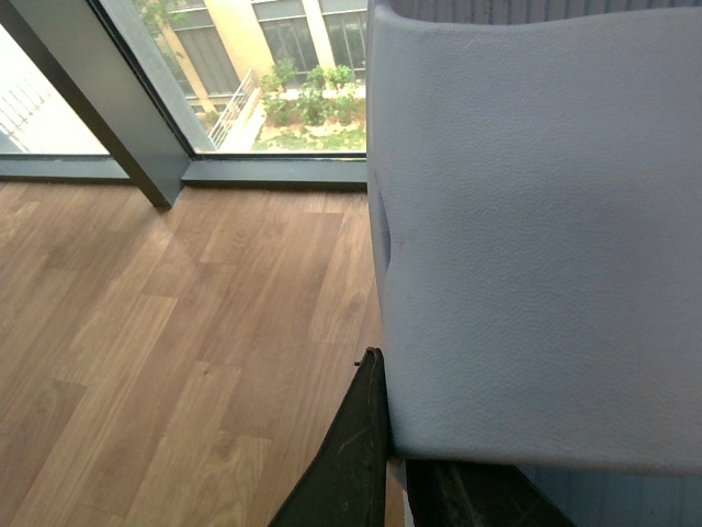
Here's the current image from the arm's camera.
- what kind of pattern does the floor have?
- it has long planks in slightly different brown shades with a wood grain look.
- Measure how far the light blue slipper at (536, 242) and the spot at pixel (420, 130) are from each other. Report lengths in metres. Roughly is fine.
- about 0.03 m
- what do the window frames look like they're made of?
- grey painted metal
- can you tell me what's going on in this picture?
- a big pale blue-grey item with a pebbled surface is right up close on the right next to dark gripper jaws, with a plank floor and large windows looking out on plants and a building.
